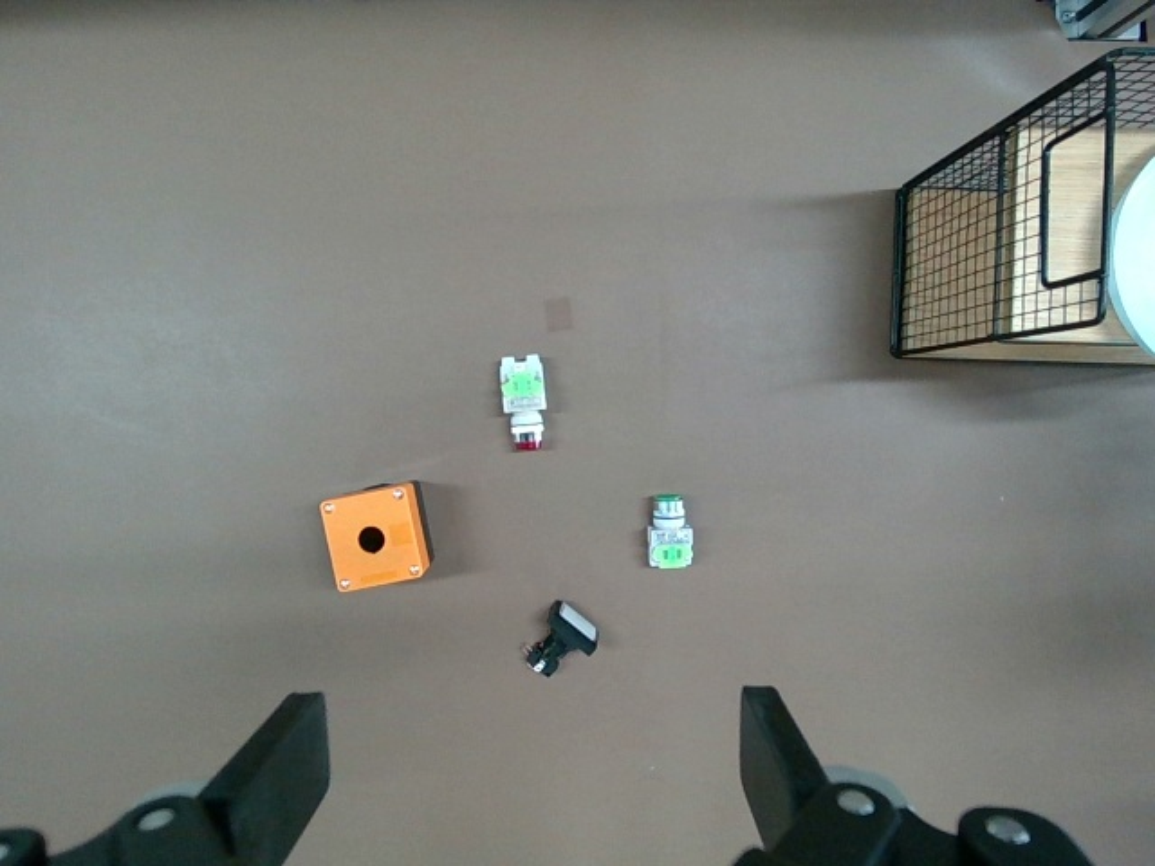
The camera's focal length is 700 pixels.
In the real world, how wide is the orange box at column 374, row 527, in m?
0.080 m
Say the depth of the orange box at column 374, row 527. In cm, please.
57.8 cm
